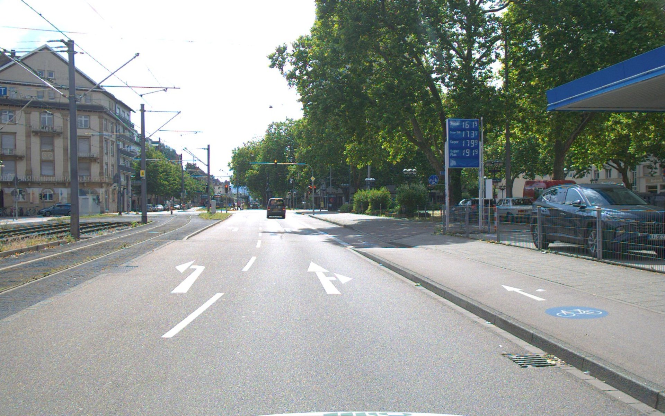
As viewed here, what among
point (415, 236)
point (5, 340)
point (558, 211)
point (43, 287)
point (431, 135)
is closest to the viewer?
point (5, 340)

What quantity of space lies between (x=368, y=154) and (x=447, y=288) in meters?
39.4

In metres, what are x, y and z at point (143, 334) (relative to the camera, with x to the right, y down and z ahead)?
(-2.22, 1.41, 6.40)

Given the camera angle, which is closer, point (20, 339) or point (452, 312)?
point (20, 339)

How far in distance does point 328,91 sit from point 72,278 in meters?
28.0

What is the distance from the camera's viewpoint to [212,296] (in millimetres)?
8898

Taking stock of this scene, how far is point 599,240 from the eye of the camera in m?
11.8

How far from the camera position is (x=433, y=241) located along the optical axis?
60.9 ft

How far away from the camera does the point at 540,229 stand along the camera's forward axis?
46.7 ft

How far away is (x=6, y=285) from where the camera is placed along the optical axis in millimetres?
9987

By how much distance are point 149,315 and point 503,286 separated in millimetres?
5545

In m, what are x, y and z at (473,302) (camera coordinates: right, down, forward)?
(1.98, 1.36, 8.18)

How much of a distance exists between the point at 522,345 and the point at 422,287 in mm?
4222

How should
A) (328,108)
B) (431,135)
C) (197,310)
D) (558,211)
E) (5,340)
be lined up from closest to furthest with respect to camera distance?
(5,340) < (197,310) < (558,211) < (328,108) < (431,135)

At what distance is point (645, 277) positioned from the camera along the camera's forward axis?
935 cm

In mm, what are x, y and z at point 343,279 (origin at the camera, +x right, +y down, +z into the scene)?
(112, 1407, 10966)

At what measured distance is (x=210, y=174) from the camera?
63.2m

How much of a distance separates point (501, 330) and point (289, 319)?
2678mm

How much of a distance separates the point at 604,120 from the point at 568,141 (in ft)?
26.8

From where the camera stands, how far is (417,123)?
40678 millimetres

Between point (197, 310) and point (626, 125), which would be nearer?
point (197, 310)

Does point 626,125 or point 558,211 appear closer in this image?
point 558,211

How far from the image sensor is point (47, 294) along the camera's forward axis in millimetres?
8844
